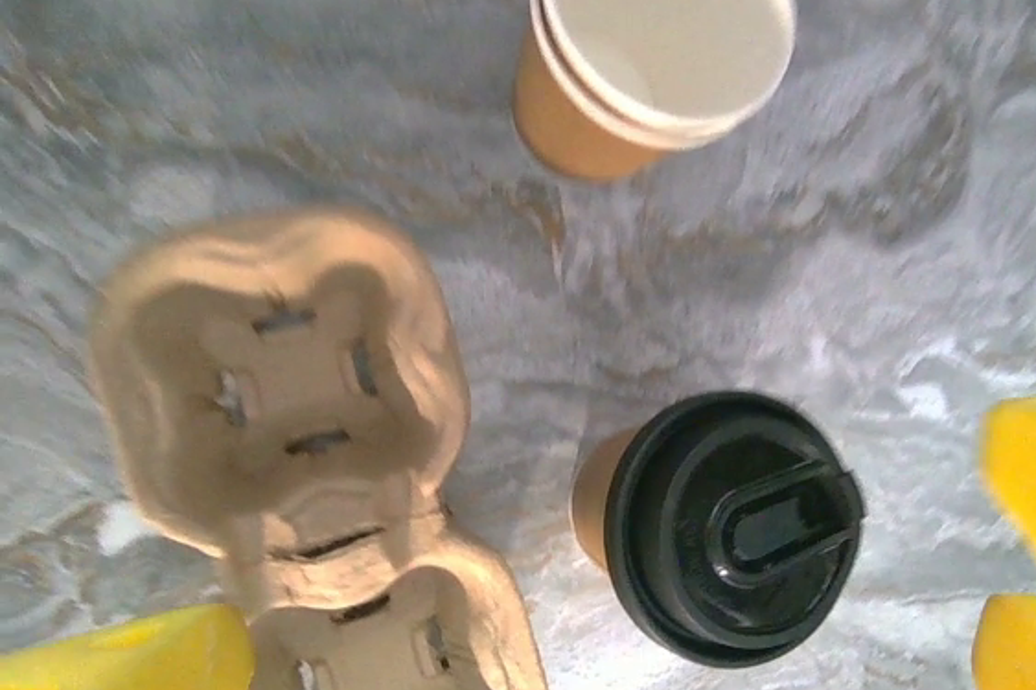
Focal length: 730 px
The black lid measures 81 mm across.
Straight-line distance, the black lid at pixel (x=733, y=510) to the cup at pixel (x=659, y=35): 150 mm.
The distance between the lens and the black lid is 219 mm.
